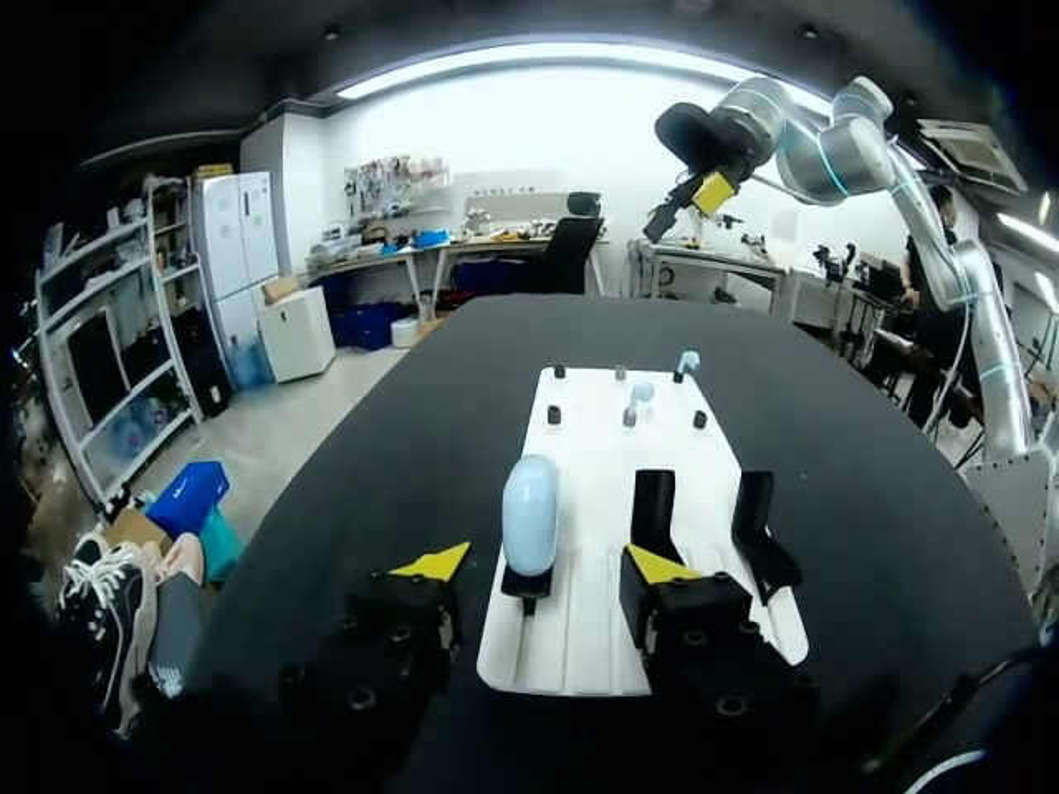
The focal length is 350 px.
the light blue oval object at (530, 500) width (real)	0.022 metres.
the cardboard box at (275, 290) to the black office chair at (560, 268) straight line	2.086 metres.
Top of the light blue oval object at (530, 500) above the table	0.064 metres.
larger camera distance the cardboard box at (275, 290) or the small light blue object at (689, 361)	The cardboard box.
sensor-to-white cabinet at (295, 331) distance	1.923 metres.
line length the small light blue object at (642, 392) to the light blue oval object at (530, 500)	0.153 metres.
